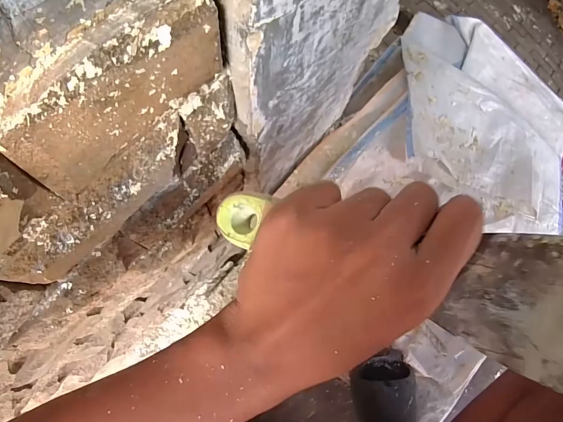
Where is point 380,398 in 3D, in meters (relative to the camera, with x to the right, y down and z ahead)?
(0.156, 0.295, 0.511)

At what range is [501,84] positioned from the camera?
680 mm

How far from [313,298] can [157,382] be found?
0.293 ft

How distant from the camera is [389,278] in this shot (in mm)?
137

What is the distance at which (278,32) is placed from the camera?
0.754 feet

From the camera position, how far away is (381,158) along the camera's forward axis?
58.9 cm

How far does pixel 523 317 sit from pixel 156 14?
0.788ft

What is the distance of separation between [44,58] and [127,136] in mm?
87

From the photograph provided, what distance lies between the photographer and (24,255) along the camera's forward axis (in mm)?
235

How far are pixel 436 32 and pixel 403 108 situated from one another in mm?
309

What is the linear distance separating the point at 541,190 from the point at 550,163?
96 mm

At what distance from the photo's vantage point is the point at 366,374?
542 millimetres

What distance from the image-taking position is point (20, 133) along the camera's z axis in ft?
0.503

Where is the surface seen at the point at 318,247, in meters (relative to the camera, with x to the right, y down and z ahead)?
(0.015, 0.015, 0.146)

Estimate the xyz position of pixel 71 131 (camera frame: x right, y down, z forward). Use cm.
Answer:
(-12.0, -4.6, 18.3)

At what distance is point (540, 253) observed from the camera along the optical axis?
0.451 ft

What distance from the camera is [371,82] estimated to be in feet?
2.135
